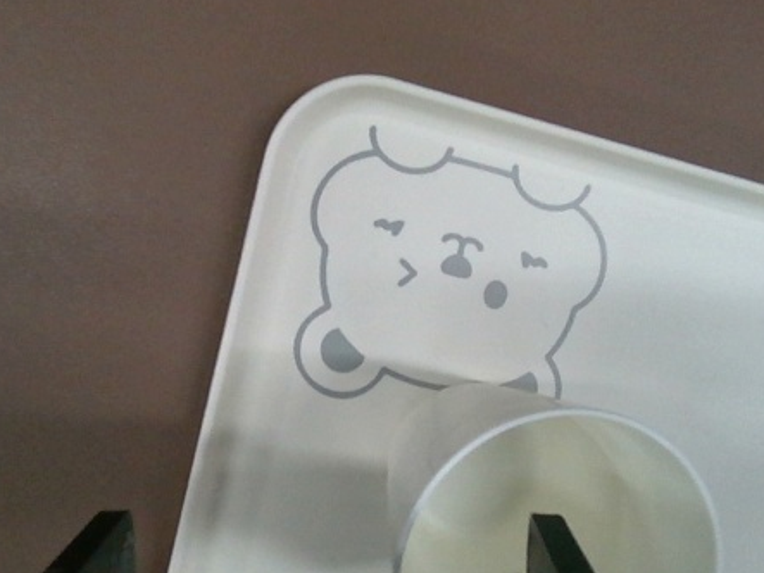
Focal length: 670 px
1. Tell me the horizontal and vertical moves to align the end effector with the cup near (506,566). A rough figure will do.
The offset is 54mm to the right and 31mm down.
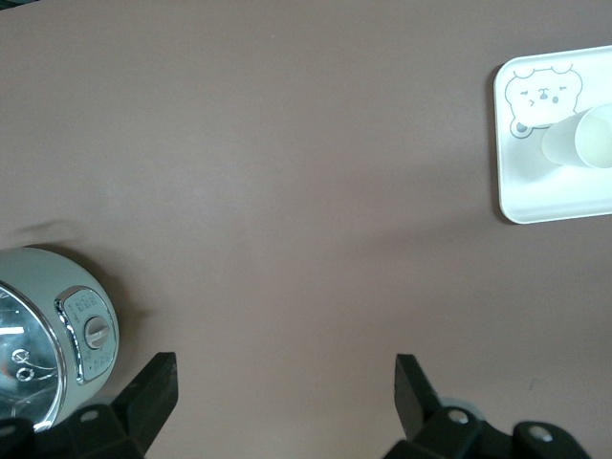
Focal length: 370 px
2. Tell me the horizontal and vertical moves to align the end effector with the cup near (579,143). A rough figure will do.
The offset is 322mm to the right and 143mm up.
